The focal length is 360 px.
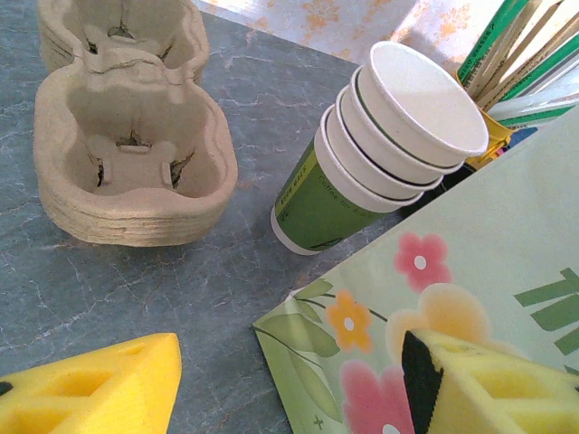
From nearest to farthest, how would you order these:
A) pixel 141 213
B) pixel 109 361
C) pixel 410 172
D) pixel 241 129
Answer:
pixel 109 361
pixel 141 213
pixel 410 172
pixel 241 129

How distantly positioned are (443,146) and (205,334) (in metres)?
0.187

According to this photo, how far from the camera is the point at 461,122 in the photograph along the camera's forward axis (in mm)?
218

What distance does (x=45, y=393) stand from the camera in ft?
0.215

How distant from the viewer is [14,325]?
0.641 feet

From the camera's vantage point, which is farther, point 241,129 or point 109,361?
point 241,129

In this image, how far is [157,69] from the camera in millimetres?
227

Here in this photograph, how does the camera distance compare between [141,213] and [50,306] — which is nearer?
[141,213]

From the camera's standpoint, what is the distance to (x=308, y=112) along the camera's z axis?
42.1cm

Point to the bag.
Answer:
(470, 271)

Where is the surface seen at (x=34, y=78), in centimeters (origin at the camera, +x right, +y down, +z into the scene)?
(-19.7, -11.0, 27.7)

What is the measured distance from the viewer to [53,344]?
0.199 m

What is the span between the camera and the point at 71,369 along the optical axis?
0.072m

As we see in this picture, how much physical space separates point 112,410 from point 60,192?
0.444 feet

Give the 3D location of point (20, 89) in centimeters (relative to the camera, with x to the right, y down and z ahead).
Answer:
(-20.0, -9.7, 26.6)

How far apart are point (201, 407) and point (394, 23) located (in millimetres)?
558

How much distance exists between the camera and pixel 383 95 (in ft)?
0.598

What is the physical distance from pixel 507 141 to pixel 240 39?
1.098 ft
